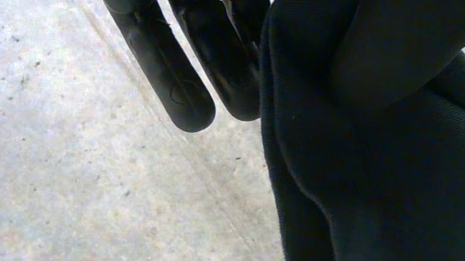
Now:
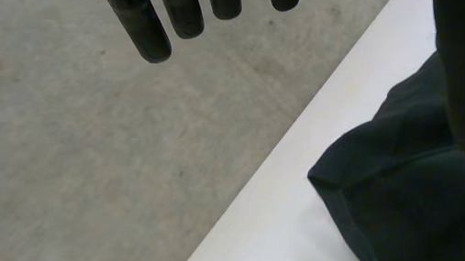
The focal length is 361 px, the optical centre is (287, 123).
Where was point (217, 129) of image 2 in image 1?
out of view
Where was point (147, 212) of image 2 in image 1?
out of view
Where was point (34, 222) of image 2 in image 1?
out of view
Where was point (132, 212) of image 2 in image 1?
out of view
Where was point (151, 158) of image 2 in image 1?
out of view
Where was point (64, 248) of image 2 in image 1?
out of view
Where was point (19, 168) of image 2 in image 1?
out of view
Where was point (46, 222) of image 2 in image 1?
out of view
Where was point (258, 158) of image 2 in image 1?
out of view
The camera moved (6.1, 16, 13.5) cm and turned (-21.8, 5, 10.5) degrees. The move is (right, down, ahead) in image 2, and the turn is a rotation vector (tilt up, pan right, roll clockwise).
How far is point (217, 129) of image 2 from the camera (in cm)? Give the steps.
Match in image 1: out of view, so can't triangulate
Estimated depth ≈ 62.6 cm
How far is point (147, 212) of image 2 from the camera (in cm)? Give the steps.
Match in image 1: out of view, so can't triangulate
Estimated depth ≈ 58.4 cm
